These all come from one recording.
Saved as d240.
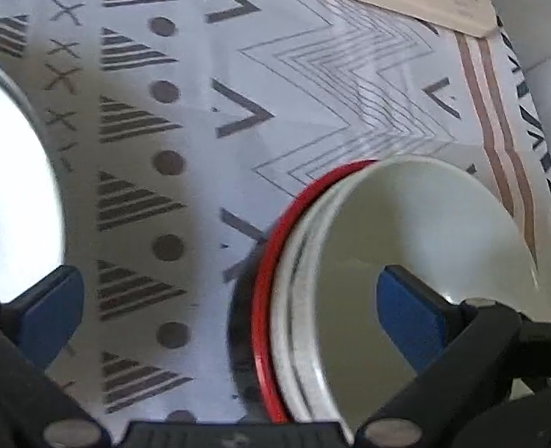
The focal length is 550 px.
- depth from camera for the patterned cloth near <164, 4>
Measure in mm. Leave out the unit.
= 321
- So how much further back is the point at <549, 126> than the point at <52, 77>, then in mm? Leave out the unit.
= 774
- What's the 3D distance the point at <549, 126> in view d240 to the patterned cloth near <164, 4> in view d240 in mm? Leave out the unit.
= 976
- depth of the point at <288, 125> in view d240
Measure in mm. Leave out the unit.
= 345
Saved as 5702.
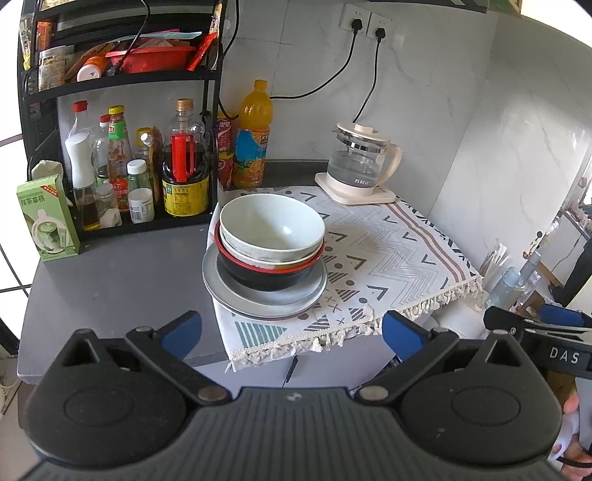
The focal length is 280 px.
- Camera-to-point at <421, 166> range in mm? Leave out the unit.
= 1064
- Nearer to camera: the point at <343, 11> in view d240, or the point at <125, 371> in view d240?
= point at <125, 371> in view d240
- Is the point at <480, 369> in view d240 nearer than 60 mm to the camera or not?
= No
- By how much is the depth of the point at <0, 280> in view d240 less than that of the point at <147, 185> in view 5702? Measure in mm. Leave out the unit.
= 271
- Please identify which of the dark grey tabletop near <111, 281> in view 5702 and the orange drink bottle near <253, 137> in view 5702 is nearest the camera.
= dark grey tabletop
